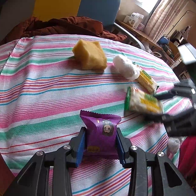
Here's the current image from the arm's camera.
If you measured straight from the yellow sponge-like block seen at x=90, y=56 to the striped tablecloth seen at x=41, y=90 with a ruler, what would you get, in meters? Just the number.
0.105
How much distance separates the camera from the yellow sponge-like block seen at x=90, y=56, in meters? Just the number.
0.162
how far is the spot at pixel x=115, y=133 from the purple snack packet seen at x=99, y=120 in real life
(in meters) Just the number.
0.025
Which is the closer of the two, the spot at pixel x=166, y=52 or the striped tablecloth seen at x=41, y=90?
striped tablecloth seen at x=41, y=90
Tell me: the purple snack packet seen at x=99, y=120 or the spot at pixel x=124, y=166, which is nearer the camera?
spot at pixel x=124, y=166
Work out how far the spot at pixel x=165, y=76 is from the camera's viewpoint. (in meters) Just the number.
0.346
ok so the spot at pixel x=123, y=70 and the spot at pixel x=115, y=133, which one is further away from the camera in this shot
spot at pixel x=123, y=70
What is the depth value of the spot at pixel x=27, y=127, in meters? Just the number.
0.091
